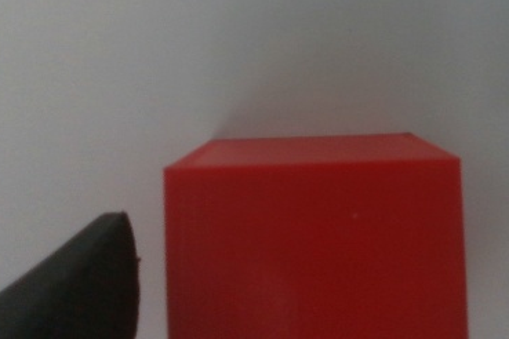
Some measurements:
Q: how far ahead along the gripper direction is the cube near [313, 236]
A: Approx. 6 millimeters.
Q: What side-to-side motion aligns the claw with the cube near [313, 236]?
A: Left 4 millimeters.
